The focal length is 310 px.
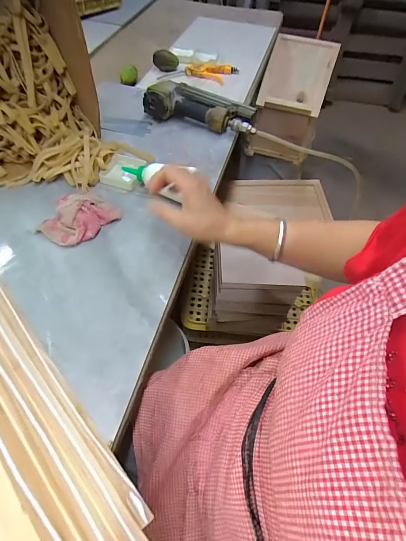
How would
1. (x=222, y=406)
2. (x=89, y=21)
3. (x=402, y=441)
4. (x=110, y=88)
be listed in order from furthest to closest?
(x=89, y=21)
(x=110, y=88)
(x=222, y=406)
(x=402, y=441)

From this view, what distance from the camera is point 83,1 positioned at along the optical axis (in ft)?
3.374

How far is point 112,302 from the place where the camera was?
45.9 cm

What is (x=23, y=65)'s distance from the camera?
0.561 meters

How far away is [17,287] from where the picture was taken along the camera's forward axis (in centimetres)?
47.0

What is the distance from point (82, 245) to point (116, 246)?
0.056 m

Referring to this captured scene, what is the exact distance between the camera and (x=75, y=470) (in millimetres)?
319

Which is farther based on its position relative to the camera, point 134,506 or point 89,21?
point 89,21

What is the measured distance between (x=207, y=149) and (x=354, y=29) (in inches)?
73.32

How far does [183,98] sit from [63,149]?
30.5 centimetres

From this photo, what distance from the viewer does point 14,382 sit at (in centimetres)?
35.9

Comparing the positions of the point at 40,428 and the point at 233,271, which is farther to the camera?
the point at 233,271

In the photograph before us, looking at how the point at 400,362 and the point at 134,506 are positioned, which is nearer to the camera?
the point at 400,362

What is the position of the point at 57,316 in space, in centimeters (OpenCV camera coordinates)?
(-20.6, 6.5, 44.4)

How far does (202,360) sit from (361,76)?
7.629ft

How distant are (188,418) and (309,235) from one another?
0.971 ft

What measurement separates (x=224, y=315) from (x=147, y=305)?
0.337 m

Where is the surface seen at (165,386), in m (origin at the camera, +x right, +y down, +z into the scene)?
(-0.054, 0.168, 0.455)

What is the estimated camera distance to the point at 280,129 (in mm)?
1143

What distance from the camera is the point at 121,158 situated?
0.637m

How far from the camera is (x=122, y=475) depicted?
1.129ft

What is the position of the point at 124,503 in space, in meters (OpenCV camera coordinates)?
(-0.079, 0.237, 0.319)

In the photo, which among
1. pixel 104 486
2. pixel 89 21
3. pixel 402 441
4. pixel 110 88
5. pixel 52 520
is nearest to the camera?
pixel 402 441
